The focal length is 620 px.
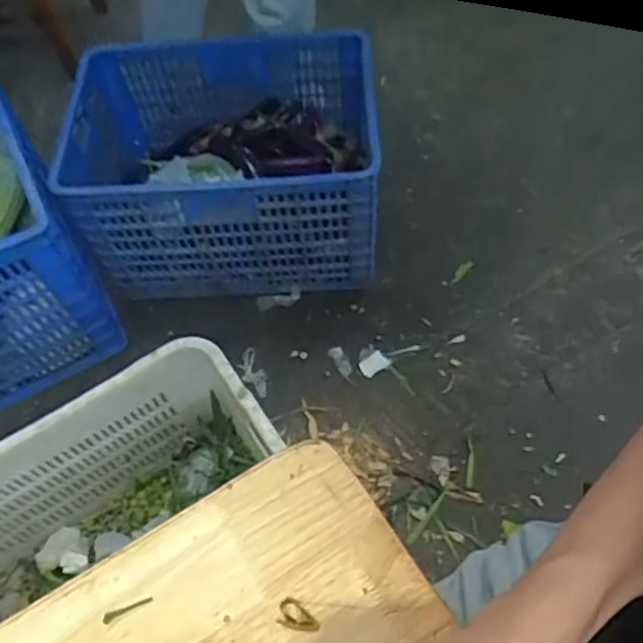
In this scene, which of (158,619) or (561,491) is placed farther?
(561,491)

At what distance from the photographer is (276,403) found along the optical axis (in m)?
1.263

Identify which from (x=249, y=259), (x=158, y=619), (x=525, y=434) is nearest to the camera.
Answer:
(x=158, y=619)

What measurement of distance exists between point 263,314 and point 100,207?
40.4cm

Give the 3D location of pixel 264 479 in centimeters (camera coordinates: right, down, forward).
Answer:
(-3.7, 10.4, 40.9)

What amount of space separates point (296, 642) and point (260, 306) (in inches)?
41.01

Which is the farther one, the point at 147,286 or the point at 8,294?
the point at 147,286

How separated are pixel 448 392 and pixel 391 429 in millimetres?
141

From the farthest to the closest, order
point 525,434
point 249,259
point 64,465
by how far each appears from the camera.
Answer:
1. point 249,259
2. point 525,434
3. point 64,465

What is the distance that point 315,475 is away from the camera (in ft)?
1.330

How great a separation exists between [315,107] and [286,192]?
449 millimetres

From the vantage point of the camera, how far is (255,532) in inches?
15.46

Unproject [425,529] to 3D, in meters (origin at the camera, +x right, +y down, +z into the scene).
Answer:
(0.184, 0.369, 1.098)

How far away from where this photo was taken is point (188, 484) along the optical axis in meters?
1.008

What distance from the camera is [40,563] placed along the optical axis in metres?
1.077

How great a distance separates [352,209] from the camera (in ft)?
3.821

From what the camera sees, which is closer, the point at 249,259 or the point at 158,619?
the point at 158,619

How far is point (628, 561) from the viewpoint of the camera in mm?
333

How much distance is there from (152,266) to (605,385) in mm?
952

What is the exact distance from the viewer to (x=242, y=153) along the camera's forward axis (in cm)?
133.5

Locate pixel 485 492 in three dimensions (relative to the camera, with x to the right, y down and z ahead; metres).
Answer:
(0.299, 0.312, 1.127)

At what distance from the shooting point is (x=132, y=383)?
3.287 ft

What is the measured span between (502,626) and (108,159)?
4.037ft
